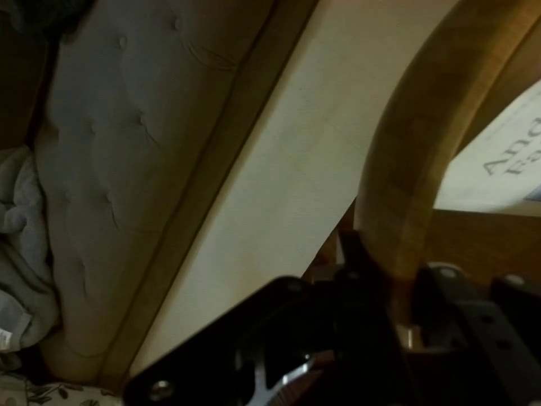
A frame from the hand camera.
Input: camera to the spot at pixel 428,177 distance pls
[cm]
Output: It's roughly 11.7 centimetres from the lens.
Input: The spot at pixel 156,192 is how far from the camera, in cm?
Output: Estimated at 69.5 centimetres.
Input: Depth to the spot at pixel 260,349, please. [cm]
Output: The depth is 10.1 centimetres.
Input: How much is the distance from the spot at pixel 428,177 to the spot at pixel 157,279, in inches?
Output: It comes to 30.8 inches.
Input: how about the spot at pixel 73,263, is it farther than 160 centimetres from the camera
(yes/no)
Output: no
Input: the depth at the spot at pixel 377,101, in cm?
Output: I'd say 52.3 centimetres.
